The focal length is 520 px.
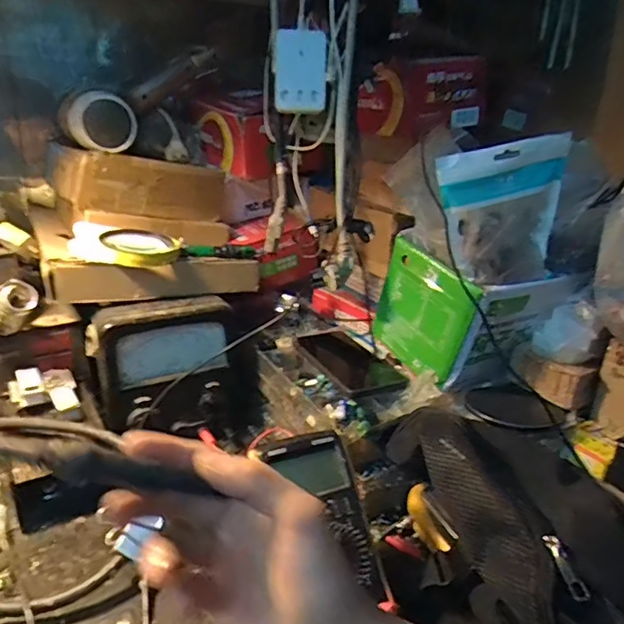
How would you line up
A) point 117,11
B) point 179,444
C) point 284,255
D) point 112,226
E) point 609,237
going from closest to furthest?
1. point 179,444
2. point 609,237
3. point 112,226
4. point 284,255
5. point 117,11

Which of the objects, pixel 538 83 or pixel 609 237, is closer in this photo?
pixel 609 237

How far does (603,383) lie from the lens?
0.53 m

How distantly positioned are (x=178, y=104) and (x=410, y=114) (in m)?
0.42

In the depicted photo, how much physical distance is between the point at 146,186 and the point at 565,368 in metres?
0.55

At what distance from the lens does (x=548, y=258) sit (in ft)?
1.74

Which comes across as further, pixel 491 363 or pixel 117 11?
pixel 117 11

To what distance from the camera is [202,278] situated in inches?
25.83

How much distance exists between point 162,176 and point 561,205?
48.7cm

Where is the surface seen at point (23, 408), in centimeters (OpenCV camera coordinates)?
(-33.5, 11.2, 60.2)

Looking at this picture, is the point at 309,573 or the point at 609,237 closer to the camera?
the point at 309,573

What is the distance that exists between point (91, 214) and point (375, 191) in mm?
400

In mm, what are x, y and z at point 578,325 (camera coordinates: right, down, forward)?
(271, 14, 526)

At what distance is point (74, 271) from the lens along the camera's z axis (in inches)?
22.76

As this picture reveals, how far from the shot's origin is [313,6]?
54.2 cm

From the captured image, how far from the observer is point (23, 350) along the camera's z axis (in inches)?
25.73

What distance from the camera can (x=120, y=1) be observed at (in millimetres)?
1200

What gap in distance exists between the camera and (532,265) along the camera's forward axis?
52.1 cm

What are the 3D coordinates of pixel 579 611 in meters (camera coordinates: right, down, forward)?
(0.166, 0.186, 0.322)

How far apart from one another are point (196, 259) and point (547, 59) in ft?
1.70

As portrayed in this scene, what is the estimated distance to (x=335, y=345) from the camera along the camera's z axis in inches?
34.17

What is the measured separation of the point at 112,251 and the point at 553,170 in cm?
47.5

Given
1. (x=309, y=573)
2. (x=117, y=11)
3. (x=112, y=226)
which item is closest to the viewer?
(x=309, y=573)
